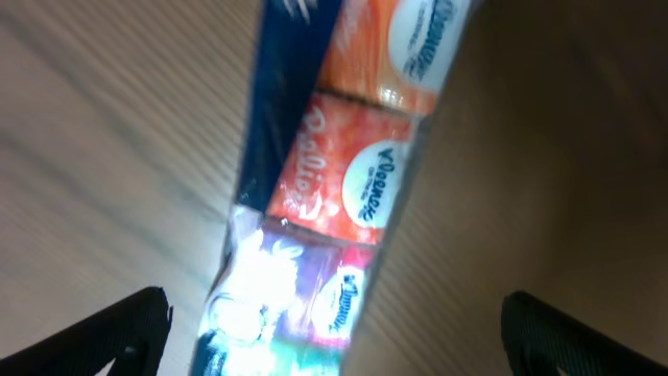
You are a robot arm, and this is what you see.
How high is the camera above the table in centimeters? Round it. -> The lens's height over the table is 18 cm.
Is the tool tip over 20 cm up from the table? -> No.
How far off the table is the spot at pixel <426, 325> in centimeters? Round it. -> The spot at pixel <426, 325> is 0 cm above the table.
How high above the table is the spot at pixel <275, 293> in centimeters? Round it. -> Measured up from the table, the spot at pixel <275, 293> is at 6 cm.
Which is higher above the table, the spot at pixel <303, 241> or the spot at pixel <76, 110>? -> Of the spot at pixel <303, 241> and the spot at pixel <76, 110>, the spot at pixel <303, 241> is higher.
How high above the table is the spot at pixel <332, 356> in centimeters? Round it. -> The spot at pixel <332, 356> is 5 cm above the table.
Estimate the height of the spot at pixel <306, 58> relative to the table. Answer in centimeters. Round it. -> Relative to the table, the height of the spot at pixel <306, 58> is 6 cm.
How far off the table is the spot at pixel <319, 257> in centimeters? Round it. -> Measured up from the table, the spot at pixel <319, 257> is at 5 cm.
